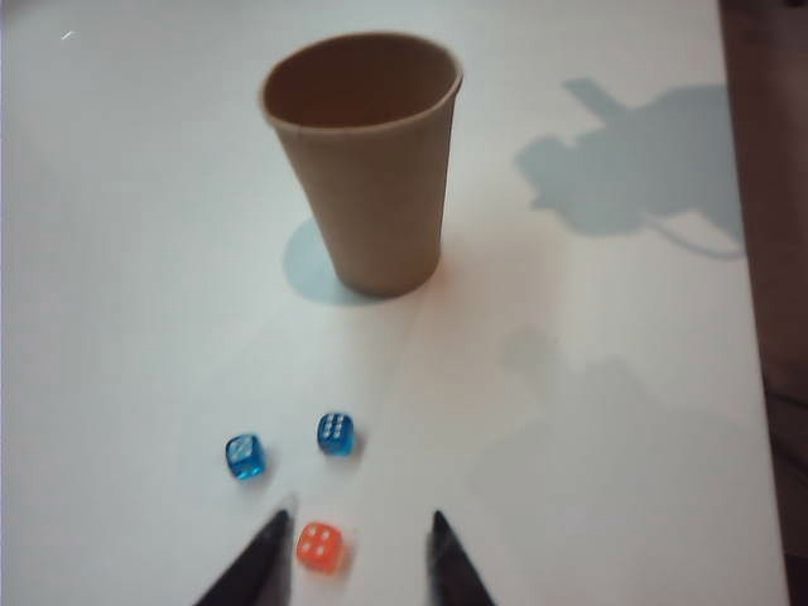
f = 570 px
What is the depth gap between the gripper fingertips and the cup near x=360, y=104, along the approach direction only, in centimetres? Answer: Something like 20.4 centimetres.
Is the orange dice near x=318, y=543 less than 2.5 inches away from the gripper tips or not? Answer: no
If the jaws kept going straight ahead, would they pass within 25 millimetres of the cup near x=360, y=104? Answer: no
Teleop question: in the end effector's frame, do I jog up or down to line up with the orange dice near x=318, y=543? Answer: Go down.
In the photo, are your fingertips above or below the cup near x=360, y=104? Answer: In the photo, the fingertips are below the cup near x=360, y=104.
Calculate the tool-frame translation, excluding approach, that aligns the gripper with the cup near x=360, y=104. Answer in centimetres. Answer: It's 1.7 centimetres left and 3.3 centimetres up in the gripper's frame.
